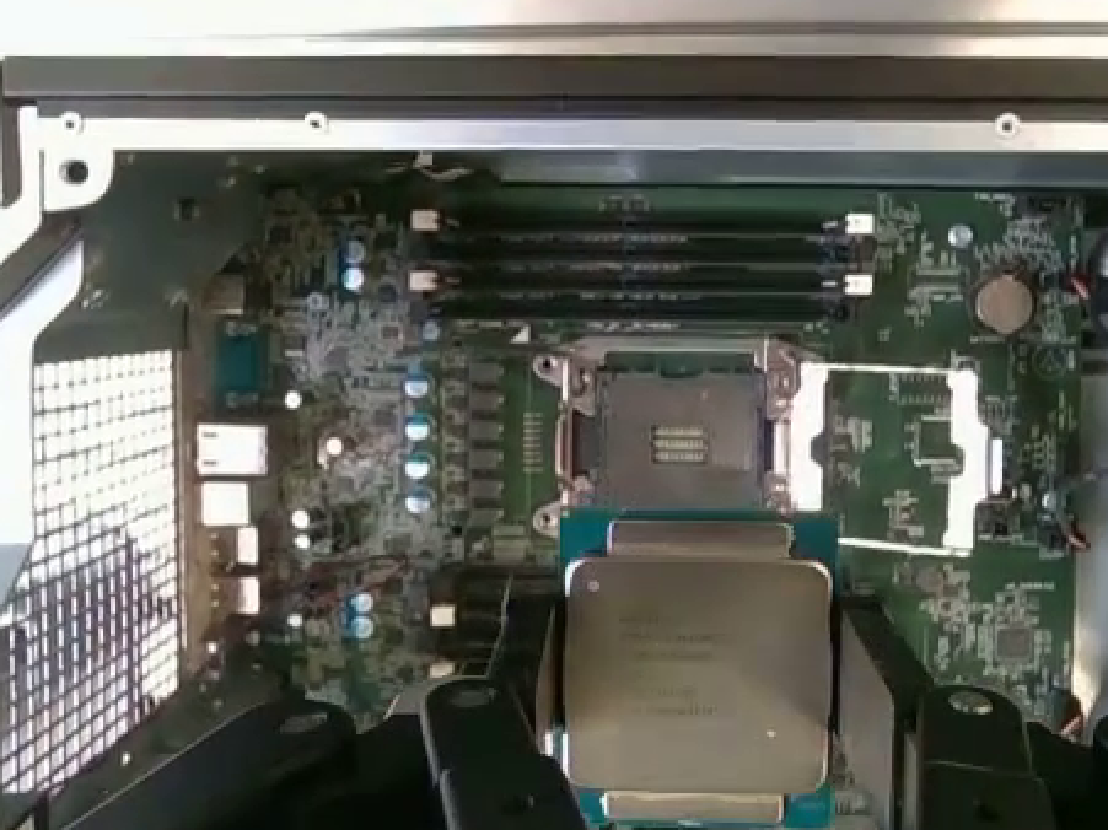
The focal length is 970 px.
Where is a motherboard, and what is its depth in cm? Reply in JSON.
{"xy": [468, 357], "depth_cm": 34.7}
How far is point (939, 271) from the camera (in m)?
0.35
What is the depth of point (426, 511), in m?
0.35
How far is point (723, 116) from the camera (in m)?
0.20
